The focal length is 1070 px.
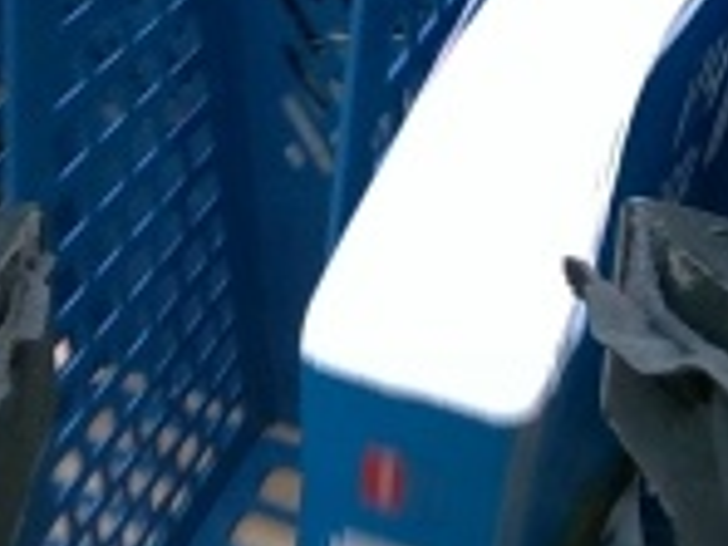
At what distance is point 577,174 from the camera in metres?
0.18

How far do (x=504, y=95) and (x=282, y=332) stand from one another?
21.4 cm

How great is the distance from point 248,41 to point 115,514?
156 millimetres

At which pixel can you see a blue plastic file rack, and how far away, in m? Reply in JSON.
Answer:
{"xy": [17, 56], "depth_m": 0.229}

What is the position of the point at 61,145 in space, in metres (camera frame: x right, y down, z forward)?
(-0.075, -0.032, 0.257)

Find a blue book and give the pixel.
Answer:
(509, 351)

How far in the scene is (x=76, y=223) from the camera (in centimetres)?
27.0

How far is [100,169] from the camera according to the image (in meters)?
0.28

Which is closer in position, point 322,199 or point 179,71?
point 179,71

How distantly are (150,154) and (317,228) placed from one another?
0.08 m

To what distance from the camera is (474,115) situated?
19.1 cm

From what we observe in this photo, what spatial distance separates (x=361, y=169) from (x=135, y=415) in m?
0.15

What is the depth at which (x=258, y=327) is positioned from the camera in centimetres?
39.1

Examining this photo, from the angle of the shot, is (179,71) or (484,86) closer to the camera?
(484,86)

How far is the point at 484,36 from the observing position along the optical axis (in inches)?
8.13

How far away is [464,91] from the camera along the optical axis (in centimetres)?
19.6

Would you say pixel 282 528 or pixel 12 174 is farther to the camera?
pixel 282 528

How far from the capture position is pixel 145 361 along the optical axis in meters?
0.33

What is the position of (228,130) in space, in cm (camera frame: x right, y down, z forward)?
(-4.3, -4.5, 33.1)
